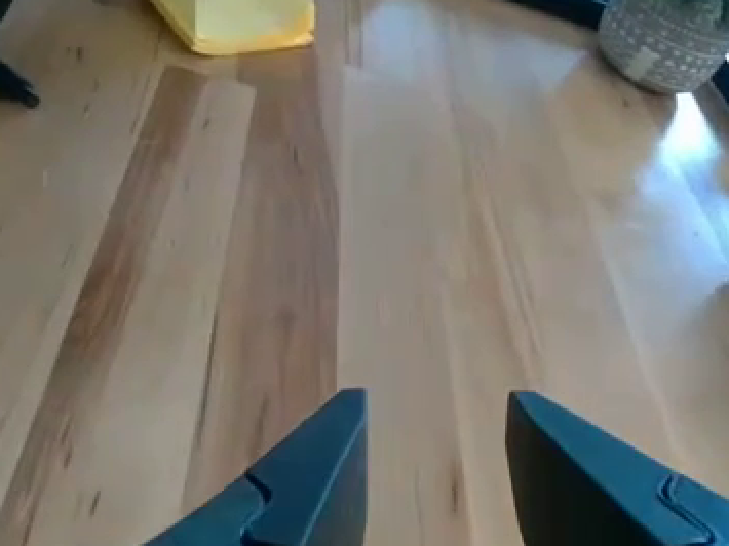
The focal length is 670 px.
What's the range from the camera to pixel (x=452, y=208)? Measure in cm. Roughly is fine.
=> I'd say 32 centimeters.
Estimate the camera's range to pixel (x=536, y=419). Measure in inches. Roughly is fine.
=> Maybe 4 inches.
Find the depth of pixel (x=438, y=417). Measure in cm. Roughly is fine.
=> Maybe 23 centimeters.
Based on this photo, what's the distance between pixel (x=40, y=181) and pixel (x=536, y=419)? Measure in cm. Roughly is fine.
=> Just about 22 centimeters.
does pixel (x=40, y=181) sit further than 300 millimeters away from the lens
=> no
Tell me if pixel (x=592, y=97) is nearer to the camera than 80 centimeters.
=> yes
